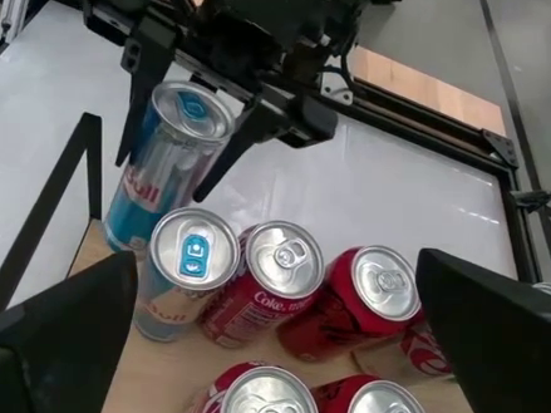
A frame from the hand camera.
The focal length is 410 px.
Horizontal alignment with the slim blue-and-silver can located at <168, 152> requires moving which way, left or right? Left.
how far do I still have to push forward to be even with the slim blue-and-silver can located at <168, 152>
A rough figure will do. 13 cm.
